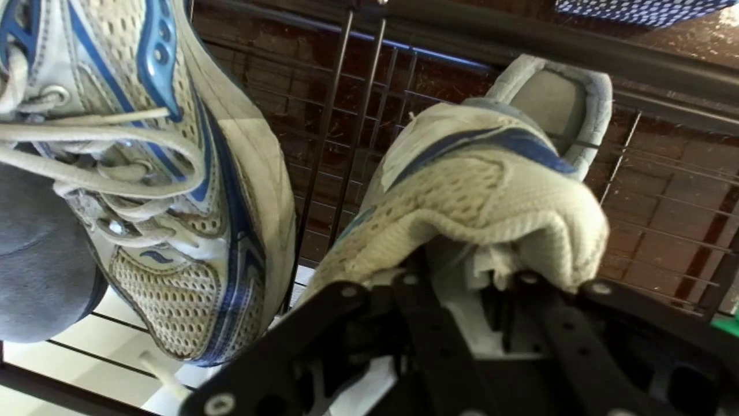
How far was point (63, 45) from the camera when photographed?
0.123 m

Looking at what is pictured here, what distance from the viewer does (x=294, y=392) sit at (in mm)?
86

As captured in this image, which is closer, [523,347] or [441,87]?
[523,347]

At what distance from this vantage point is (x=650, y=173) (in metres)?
0.516

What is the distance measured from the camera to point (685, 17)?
38.1 cm

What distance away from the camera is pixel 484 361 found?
0.312 feet

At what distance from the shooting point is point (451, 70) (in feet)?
1.207

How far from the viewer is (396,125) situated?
381mm

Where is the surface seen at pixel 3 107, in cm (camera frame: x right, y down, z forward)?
(-10.6, -3.0, 12.2)

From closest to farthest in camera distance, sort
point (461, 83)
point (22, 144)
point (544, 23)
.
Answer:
point (22, 144) < point (544, 23) < point (461, 83)

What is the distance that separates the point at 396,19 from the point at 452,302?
130mm

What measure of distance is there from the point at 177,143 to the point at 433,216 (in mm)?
93

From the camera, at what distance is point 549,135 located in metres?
0.321

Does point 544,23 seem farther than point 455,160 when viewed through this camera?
Yes

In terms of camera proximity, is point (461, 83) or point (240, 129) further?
point (461, 83)

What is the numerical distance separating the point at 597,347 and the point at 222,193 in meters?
0.142

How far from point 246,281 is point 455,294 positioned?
0.102 metres

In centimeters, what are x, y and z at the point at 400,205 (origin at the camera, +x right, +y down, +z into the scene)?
(0.9, -0.2, 12.7)

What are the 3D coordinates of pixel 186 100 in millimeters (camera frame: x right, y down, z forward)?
(-68, -40, 154)

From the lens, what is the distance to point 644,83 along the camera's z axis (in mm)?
183

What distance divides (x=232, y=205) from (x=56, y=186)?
65 mm

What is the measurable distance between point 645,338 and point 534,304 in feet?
0.090

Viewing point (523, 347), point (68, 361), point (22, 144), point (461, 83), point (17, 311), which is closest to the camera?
point (523, 347)
